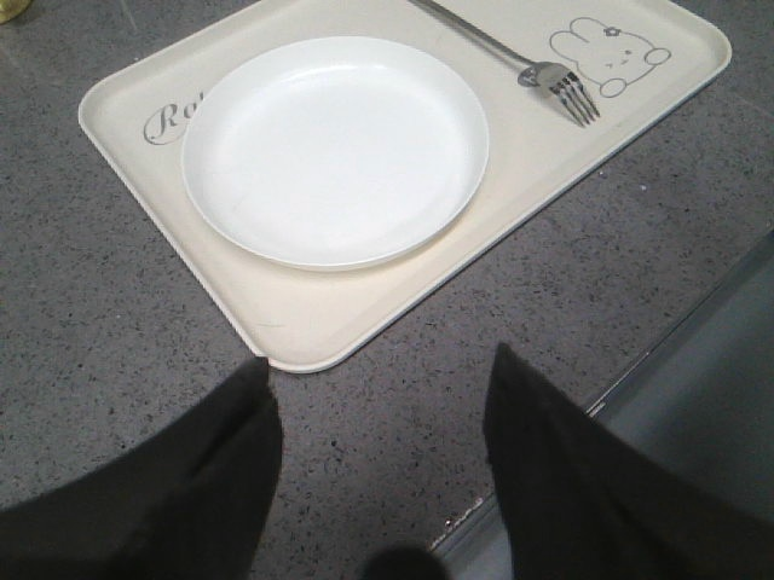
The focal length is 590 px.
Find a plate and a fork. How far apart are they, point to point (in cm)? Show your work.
Plate: at (334, 151), depth ≈ 37.4 cm
Fork: at (554, 77), depth ≈ 39.3 cm
Offset across the image ≈ 15.3 cm
Depth offset = 39.3 - 37.4 = 1.9 cm
Total distance = √(offset across the image² + depth offset²) = √(15.3² + 1.9²) = 15.4 cm
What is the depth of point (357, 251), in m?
0.333
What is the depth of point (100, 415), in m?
0.292
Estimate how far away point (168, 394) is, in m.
0.296
